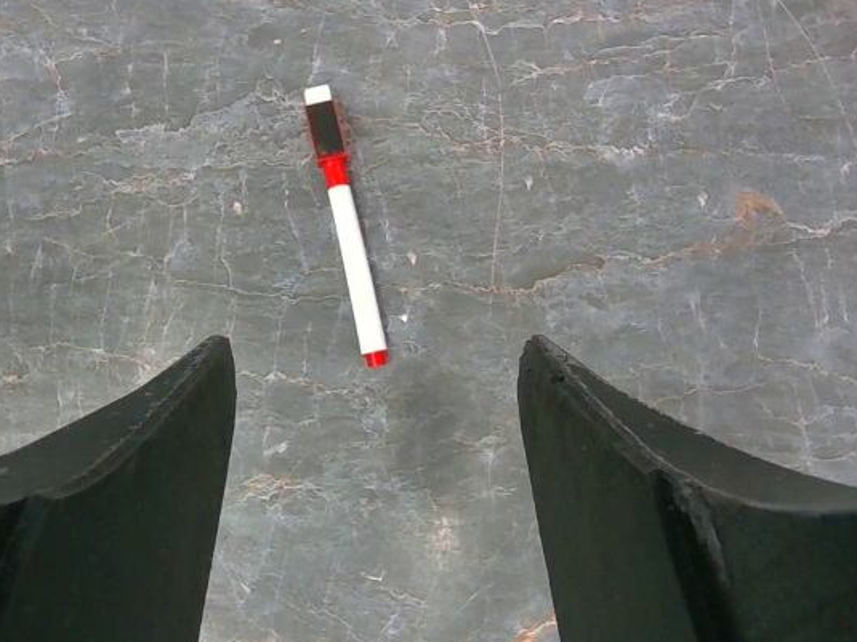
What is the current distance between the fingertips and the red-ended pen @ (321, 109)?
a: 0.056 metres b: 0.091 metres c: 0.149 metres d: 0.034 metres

c

